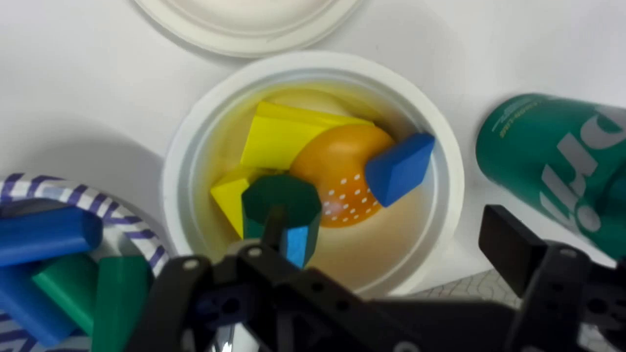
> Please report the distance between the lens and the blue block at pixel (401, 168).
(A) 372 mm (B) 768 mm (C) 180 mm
(C)
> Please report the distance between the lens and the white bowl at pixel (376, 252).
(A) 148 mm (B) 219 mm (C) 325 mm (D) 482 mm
(B)
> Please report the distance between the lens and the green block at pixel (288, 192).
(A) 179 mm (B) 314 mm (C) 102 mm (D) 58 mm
(A)
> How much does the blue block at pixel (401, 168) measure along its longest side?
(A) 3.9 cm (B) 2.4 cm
(A)
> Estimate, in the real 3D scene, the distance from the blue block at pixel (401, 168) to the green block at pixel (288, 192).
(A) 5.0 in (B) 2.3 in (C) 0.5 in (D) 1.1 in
(B)
